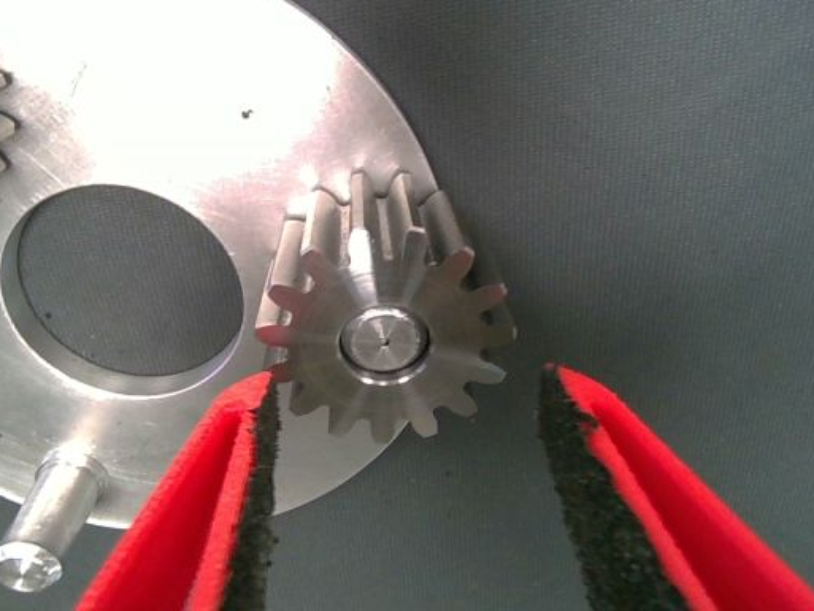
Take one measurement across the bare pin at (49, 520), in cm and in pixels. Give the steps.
Real span ≈ 1.3 cm
Opposite edges: (23, 506), (76, 534)
Span in the image = sqrt((76 - 23)^2 + (534 - 506)^2) = 60 px
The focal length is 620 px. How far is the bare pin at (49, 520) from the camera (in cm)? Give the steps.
Depth = focal length * real span / span in the image = 620 * 1.3 / 60 = 13.4 cm
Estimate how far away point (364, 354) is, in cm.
10.1
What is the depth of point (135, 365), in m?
0.139
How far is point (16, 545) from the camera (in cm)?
12.1
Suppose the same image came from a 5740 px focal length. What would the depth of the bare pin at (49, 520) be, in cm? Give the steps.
Depth = focal length * real span / span in the image = 5740 * 1.3 / 60 = 124.4 cm
